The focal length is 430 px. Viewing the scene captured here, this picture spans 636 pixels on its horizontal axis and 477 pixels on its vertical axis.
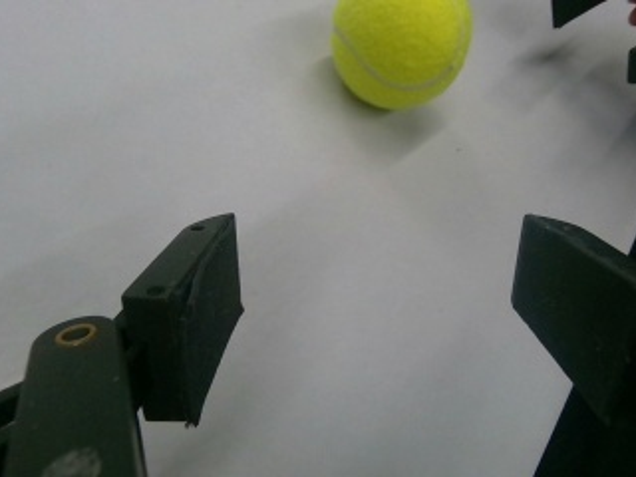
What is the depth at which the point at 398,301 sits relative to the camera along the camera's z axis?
0.598ft

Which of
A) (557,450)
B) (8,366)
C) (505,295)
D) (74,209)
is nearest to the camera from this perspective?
(8,366)

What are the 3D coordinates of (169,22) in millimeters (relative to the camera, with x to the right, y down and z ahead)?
(-71, -103, 208)

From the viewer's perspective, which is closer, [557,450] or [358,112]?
[557,450]

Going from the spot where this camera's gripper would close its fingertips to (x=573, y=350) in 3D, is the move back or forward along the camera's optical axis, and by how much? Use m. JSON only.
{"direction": "back", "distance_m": 0.028}

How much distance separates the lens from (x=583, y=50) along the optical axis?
1.127 feet

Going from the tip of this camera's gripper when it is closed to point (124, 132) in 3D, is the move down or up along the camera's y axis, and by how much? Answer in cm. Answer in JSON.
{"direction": "up", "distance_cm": 4.4}

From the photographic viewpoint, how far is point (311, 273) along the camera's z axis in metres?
0.174

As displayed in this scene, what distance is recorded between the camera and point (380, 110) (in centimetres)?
23.0

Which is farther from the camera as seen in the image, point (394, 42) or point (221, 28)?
point (221, 28)

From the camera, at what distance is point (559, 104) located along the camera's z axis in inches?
11.69

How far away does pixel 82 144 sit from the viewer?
0.547 feet

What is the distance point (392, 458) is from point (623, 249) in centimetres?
19.7

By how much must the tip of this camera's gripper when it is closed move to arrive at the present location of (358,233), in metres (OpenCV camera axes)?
(0.004, -0.004, 0.079)

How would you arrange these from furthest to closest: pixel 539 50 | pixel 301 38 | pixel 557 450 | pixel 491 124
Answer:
1. pixel 539 50
2. pixel 491 124
3. pixel 301 38
4. pixel 557 450

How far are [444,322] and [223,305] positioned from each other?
4.78 inches

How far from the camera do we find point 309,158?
200 mm

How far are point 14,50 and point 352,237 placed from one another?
0.509ft

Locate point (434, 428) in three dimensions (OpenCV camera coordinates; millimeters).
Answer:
(45, 73, 163)

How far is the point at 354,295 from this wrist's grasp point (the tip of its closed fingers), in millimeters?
69

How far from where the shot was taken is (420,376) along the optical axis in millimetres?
170

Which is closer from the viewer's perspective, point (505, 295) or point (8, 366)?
point (8, 366)

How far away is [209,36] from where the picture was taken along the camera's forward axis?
212mm

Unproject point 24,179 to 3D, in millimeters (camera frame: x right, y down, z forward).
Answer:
(-103, -21, 154)

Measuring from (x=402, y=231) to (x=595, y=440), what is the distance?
126 millimetres

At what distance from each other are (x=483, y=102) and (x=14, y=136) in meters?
0.245

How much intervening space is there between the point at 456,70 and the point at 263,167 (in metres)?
0.099
